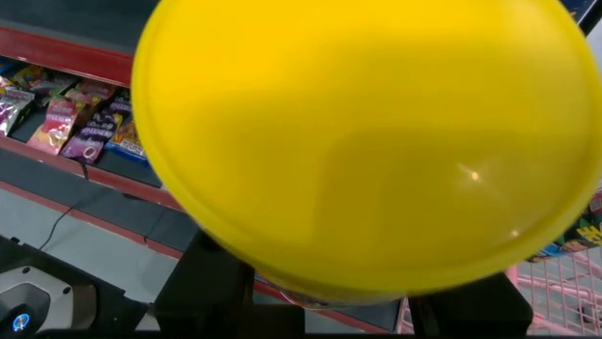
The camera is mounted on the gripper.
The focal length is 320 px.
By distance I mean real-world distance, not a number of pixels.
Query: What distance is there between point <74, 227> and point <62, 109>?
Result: Looks like 57.2 cm.
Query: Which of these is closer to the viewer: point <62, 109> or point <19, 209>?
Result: Point <62, 109> is closer to the camera.
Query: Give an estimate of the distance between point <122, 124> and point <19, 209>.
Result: The distance is about 81.5 cm.
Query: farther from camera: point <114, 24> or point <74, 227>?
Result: Farther: point <74, 227>
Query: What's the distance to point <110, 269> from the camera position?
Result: 115.9 cm.
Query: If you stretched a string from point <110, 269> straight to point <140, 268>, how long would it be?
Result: 11.4 cm or so.
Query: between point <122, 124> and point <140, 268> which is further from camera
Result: Point <140, 268>, by depth.
